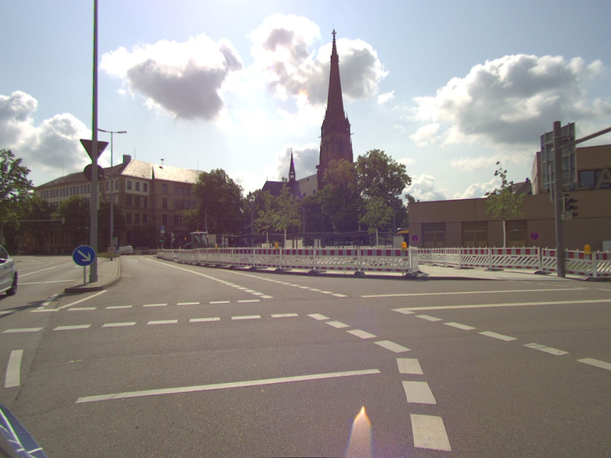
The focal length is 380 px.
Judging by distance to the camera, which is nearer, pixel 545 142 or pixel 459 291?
pixel 459 291

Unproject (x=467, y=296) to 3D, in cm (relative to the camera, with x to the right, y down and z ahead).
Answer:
(394, 160, 924)

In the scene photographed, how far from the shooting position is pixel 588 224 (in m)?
25.4

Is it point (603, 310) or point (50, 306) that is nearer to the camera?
point (603, 310)

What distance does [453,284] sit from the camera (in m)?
12.5

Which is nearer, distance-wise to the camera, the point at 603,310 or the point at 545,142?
the point at 603,310

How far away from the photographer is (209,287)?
460 inches

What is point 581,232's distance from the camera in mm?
25520

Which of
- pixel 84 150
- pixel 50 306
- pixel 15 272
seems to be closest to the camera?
pixel 50 306

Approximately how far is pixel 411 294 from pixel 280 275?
884 centimetres

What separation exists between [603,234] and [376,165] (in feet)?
174

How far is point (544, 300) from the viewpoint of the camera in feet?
28.5

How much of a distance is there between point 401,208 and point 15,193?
64810 millimetres

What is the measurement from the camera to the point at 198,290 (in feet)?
36.2

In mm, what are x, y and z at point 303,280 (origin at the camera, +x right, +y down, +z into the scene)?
(-75, 1908, 14556)

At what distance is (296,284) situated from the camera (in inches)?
503

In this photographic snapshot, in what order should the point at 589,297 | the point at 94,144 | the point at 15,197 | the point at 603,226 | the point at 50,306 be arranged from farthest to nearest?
1. the point at 15,197
2. the point at 603,226
3. the point at 94,144
4. the point at 589,297
5. the point at 50,306

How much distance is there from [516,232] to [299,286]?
870 inches

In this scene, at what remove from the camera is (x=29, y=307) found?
8.11m

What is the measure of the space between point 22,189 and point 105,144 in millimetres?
55166

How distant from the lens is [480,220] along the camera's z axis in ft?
93.7

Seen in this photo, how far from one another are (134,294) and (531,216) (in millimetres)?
26660

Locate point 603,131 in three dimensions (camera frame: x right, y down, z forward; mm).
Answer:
(10673, -3405, 13584)
